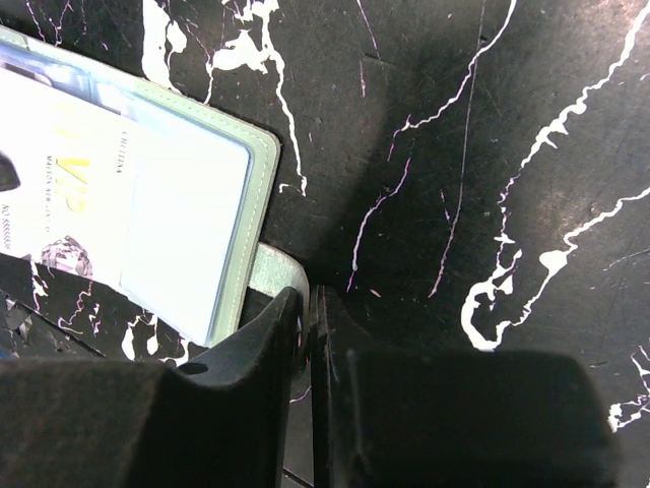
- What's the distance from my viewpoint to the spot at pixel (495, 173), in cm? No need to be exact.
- ~11 centimeters
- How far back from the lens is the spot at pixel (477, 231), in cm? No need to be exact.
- ~12 centimeters
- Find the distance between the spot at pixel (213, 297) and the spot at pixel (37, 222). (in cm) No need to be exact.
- ~8 centimeters
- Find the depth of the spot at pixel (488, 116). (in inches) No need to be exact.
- ~4 inches
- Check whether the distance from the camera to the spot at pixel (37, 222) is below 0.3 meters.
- Yes
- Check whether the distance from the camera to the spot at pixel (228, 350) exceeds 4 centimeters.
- Yes
